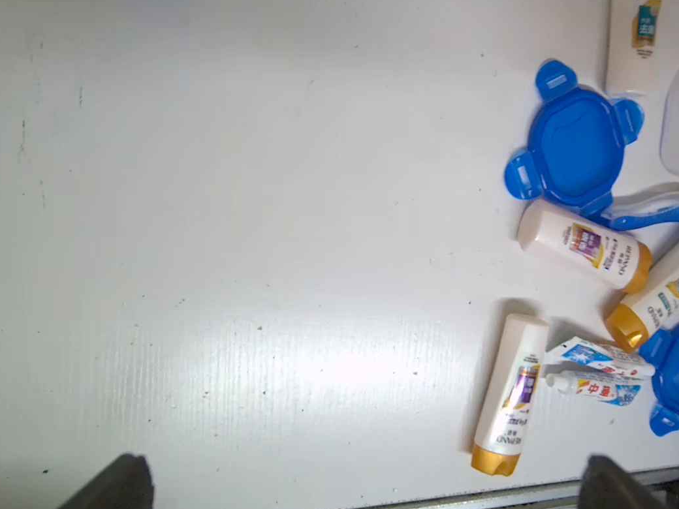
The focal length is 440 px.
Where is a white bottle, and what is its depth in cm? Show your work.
Location: (521, 350)
Endpoints: (489, 474), (530, 316)
Apparent span = sqrt((530 - 489)^2 + (474 - 316)^2) = 163 px
True span ≈ 11.9 cm
Distance = focal length * true span / apparent span = 440 * 11.9 / 163 = 32.1 cm
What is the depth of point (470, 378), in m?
0.35
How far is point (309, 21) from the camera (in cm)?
28.8
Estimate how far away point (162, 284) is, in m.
0.28
